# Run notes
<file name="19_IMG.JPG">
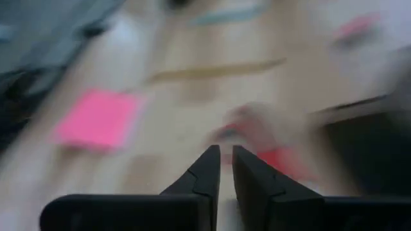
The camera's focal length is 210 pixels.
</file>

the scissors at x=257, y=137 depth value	0.229 meters.
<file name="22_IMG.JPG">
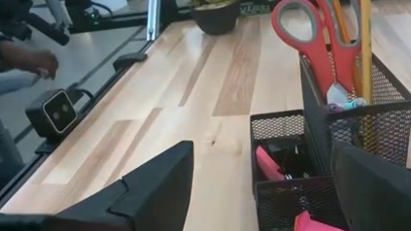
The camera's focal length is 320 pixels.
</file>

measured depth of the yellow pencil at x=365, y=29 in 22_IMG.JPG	0.228 meters.
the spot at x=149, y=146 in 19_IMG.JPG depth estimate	0.231 meters.
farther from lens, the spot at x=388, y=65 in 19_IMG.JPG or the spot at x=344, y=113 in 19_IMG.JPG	The spot at x=388, y=65 in 19_IMG.JPG.
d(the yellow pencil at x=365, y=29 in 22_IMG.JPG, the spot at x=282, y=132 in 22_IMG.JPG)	0.141 meters.
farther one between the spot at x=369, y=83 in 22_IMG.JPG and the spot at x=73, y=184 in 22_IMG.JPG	The spot at x=73, y=184 in 22_IMG.JPG.
